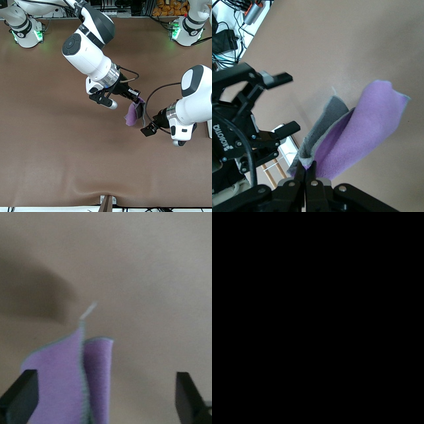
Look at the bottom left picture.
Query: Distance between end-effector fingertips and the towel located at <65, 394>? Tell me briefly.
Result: I'd put it at 50mm.
